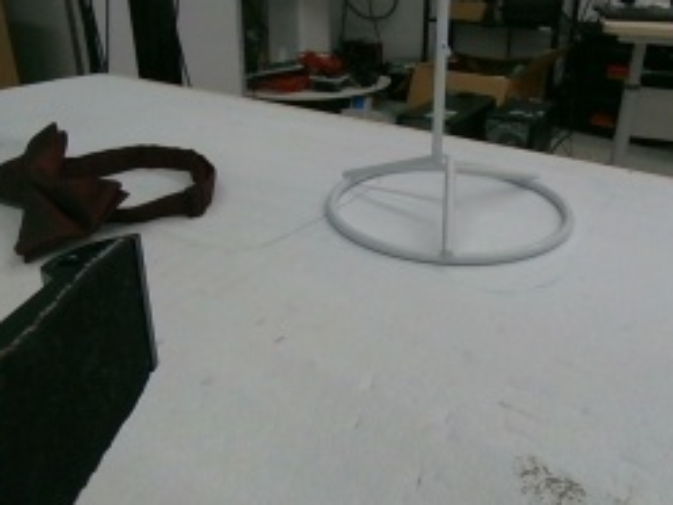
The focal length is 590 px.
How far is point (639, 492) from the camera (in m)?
0.161
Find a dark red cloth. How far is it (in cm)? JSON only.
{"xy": [63, 194], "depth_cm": 29.1}
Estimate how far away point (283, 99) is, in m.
2.969
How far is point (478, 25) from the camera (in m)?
2.980
